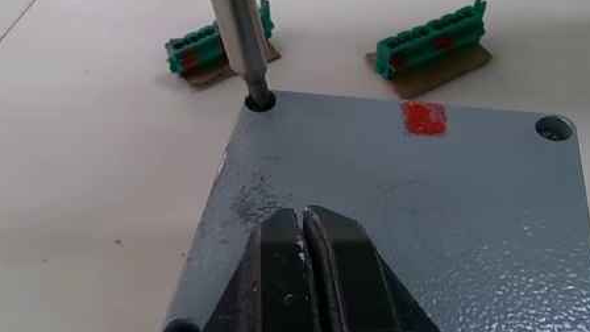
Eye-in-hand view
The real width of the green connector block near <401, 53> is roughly 1.4 cm.
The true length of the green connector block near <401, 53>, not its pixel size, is 4.7 cm.
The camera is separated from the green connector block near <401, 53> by 20.0 cm.
